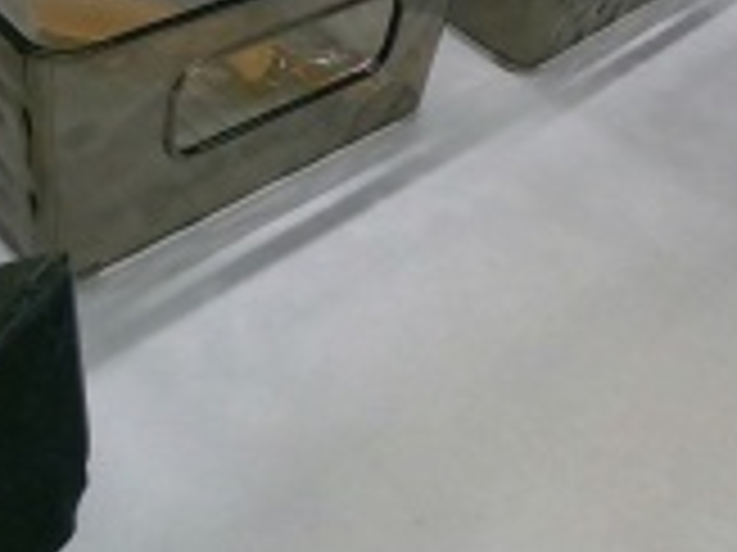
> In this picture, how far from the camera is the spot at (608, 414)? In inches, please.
10.6 in
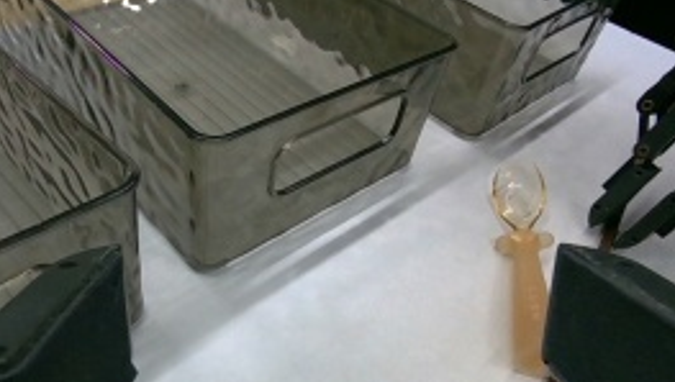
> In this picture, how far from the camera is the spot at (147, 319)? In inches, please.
8.7 in
